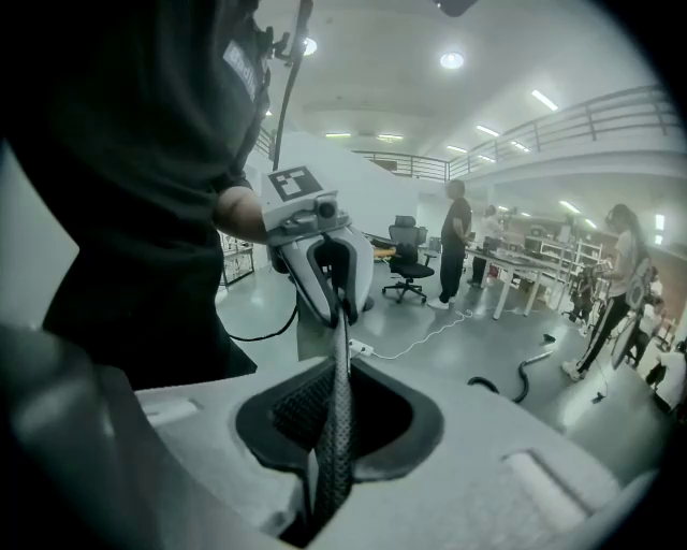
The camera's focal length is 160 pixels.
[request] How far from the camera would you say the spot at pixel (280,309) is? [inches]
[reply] 72.7 in from the camera.
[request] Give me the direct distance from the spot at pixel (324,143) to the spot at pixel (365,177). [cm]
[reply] Straight line: 135.4 cm.
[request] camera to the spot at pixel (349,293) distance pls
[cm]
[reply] About 14.4 cm from the camera.
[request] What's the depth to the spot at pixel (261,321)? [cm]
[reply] About 160.0 cm from the camera.
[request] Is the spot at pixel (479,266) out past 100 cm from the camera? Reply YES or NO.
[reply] YES
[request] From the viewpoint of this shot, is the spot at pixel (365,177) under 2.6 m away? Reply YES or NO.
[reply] NO
